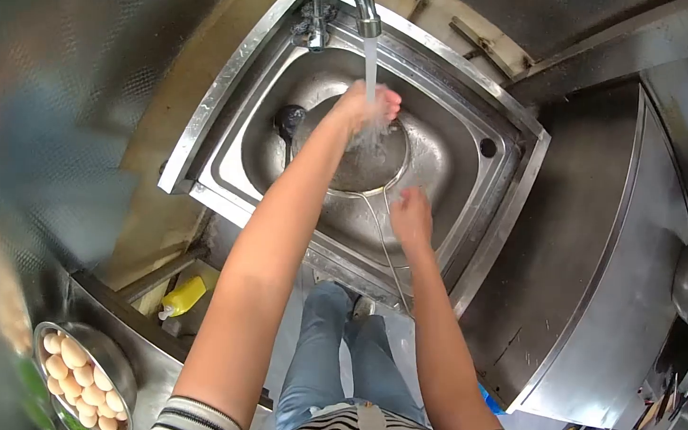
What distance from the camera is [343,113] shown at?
1.099 ft

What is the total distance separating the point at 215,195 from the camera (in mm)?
476

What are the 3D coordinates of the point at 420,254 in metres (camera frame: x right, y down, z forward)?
(0.108, 0.055, 0.395)

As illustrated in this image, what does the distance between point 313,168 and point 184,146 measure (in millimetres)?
236

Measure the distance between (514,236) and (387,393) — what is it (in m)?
0.43

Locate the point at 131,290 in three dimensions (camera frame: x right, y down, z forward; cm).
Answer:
(-52.8, 17.9, 55.9)

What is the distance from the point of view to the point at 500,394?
33.2cm

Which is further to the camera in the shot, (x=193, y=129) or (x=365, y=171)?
(x=365, y=171)

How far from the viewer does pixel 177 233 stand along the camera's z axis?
0.90m

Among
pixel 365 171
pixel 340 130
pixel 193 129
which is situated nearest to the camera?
pixel 340 130

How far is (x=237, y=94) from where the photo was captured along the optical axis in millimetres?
438

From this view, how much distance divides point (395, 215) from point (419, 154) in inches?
10.77

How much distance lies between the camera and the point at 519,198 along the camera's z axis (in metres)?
0.44

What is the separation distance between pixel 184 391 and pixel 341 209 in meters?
0.52

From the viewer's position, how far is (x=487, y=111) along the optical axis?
0.50 metres

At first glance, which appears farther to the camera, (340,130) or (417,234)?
(417,234)

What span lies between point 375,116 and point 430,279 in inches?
9.21

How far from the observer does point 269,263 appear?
0.878 ft

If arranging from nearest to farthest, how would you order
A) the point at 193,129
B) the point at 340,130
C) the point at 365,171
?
the point at 340,130 < the point at 193,129 < the point at 365,171

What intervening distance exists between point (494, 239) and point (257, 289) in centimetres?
39.2

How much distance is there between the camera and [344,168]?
0.52 meters

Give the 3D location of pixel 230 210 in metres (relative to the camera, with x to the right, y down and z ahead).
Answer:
(-0.197, -0.010, 0.477)

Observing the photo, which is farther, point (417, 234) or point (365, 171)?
point (365, 171)
